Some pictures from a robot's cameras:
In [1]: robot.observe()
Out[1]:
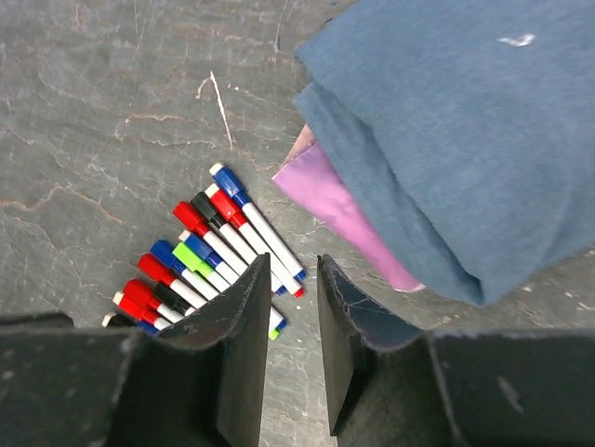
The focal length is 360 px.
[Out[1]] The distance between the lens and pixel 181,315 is 29.7 cm.
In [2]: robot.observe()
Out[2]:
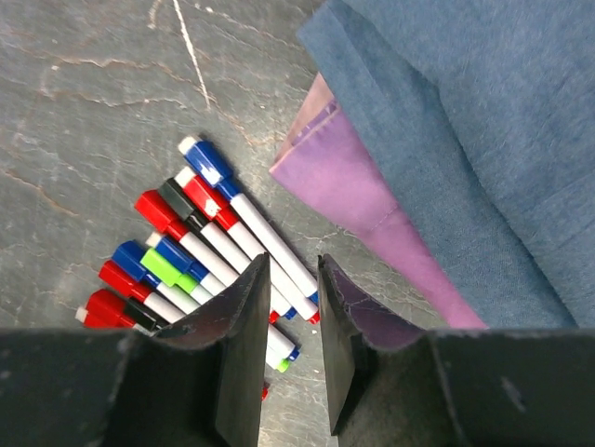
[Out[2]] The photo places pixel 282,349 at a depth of 21.0 cm.
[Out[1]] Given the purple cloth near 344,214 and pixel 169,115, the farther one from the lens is pixel 169,115.
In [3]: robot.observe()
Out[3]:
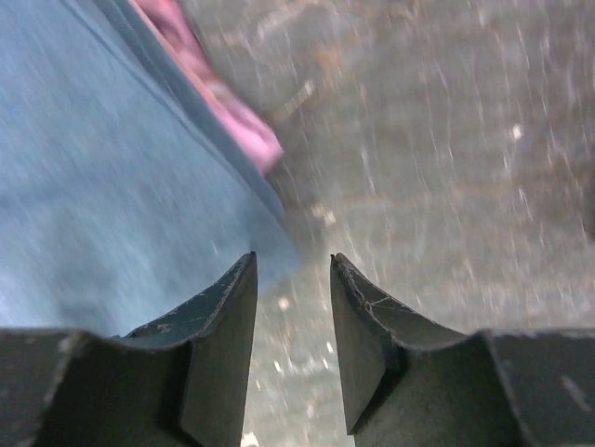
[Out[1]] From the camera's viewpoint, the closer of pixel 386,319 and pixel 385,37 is pixel 386,319.
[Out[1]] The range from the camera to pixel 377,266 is 24.8 cm.
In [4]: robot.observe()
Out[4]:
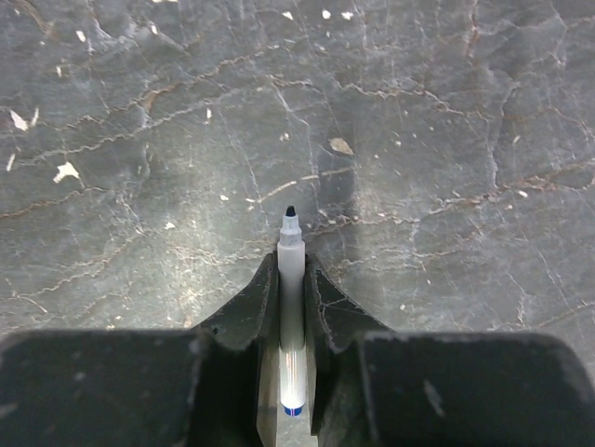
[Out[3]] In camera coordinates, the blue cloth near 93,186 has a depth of 17.6 cm.
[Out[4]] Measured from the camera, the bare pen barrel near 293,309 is 13.0 cm away.
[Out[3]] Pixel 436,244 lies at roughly 19.9 cm from the camera.
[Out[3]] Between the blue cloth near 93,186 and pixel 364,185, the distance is 13.5 cm.
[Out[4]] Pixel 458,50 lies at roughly 13.0 cm from the camera.
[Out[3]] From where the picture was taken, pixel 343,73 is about 17.6 cm away.
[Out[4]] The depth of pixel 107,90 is 13.7 cm.
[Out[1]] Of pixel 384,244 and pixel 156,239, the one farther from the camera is pixel 156,239.
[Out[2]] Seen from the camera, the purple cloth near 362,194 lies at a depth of 15.5 cm.
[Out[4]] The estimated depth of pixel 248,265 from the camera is 15.5 cm.
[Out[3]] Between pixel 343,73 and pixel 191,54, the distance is 7.2 cm.
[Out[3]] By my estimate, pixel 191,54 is 16.7 cm from the camera.
